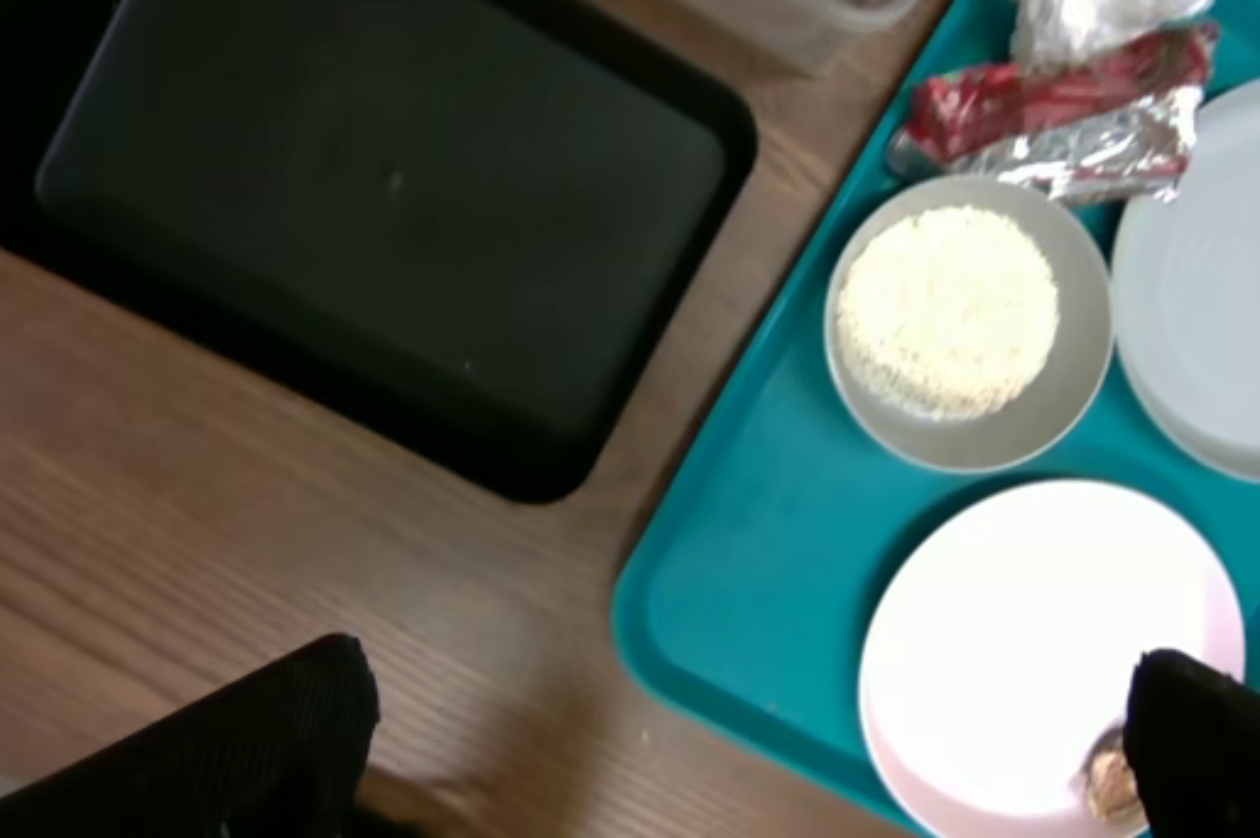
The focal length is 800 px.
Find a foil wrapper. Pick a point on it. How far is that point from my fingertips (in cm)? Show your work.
Where the fingertips would meet: pixel (743, 680), depth: about 9.5 cm
Foil wrapper: pixel (1079, 135), depth: about 31.9 cm
Forward = object depth - fingertip depth = 31.9 - 9.5 = 22.4 cm
Right of the fingertips: about 13.3 cm
Down from the fingertips: about -14.0 cm
Total distance = sqrt(forward^2 + right^2 + down^2) = sqrt(22.4^2 + 13.3^2 + (-14.0)^2) = 29.6 cm
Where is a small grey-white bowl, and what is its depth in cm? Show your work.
Position in the image: (986, 444)
Opposite edges: (968, 177), (968, 471)
Size in pixels = 471 - 177 = 294 px
Physical size: about 12.4 cm
Depth = focal length * physical size / size in pixels = 800 * 12.4 / 294 = 33.7 cm
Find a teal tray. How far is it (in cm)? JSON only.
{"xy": [795, 515], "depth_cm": 37.1}
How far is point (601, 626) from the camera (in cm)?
37.0
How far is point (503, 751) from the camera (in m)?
0.373
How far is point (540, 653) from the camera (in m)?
0.369
